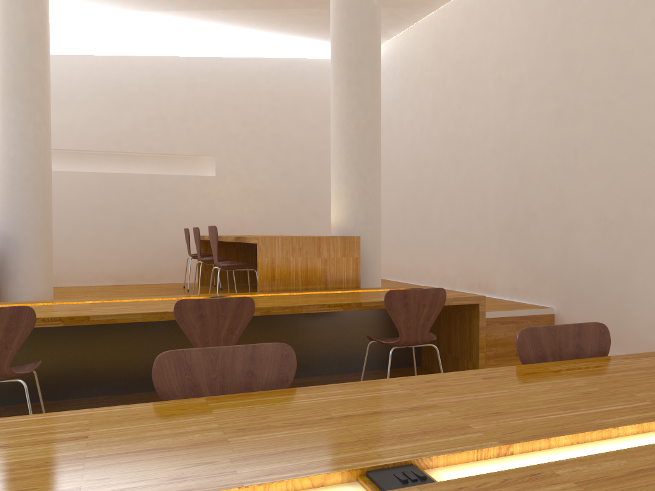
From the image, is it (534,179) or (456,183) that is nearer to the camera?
(534,179)

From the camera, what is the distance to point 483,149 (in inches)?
223

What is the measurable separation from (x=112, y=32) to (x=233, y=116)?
1.76 metres

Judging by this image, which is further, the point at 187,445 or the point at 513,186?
the point at 513,186

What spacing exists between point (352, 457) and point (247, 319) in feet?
6.04

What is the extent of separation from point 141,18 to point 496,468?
7.08 m

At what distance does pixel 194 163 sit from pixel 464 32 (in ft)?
12.2

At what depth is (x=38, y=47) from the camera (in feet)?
16.4

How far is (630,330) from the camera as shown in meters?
4.06

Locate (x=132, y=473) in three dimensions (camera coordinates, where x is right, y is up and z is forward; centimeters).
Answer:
(-32, -38, 94)

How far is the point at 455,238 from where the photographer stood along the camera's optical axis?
6145 mm

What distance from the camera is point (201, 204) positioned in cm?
734

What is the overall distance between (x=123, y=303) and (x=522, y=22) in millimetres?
4179

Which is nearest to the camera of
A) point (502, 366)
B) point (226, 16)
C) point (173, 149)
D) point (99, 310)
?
point (99, 310)

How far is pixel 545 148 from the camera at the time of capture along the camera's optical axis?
15.9 feet

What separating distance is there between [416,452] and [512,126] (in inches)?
186

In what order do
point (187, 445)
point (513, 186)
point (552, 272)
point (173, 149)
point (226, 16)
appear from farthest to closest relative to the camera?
point (173, 149) > point (226, 16) > point (513, 186) > point (552, 272) > point (187, 445)

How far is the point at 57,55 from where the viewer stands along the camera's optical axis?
6724 mm

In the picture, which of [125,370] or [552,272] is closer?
[125,370]

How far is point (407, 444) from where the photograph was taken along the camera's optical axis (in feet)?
3.51

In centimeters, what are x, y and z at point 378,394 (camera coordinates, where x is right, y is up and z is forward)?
(13, -37, 141)

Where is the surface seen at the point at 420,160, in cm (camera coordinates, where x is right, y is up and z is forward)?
(112, 102, 684)

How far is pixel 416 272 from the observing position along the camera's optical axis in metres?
6.97
